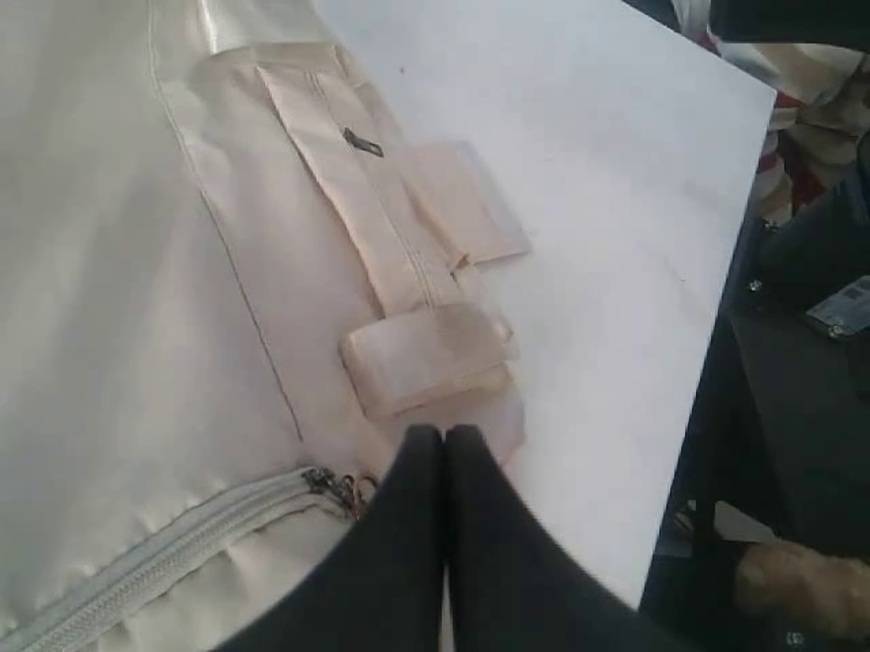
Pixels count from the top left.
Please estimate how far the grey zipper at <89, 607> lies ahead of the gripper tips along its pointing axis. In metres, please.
0.11 m
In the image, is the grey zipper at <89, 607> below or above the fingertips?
below
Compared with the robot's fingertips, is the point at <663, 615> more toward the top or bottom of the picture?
bottom
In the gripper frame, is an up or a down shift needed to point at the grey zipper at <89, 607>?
down
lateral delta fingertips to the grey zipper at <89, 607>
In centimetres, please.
left 14 cm
